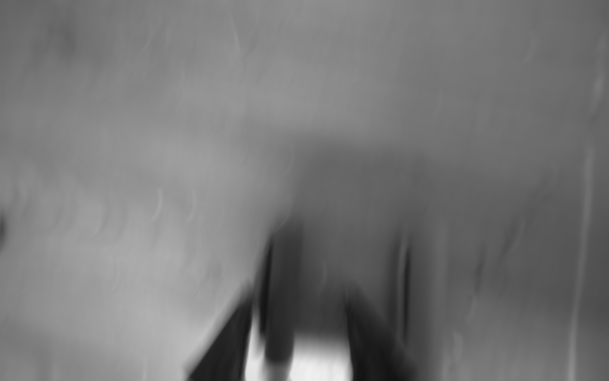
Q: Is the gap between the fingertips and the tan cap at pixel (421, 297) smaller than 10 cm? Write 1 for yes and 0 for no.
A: 1
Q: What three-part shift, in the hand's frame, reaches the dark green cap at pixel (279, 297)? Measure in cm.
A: Left 0.6 cm, up 0.8 cm, back 0.2 cm
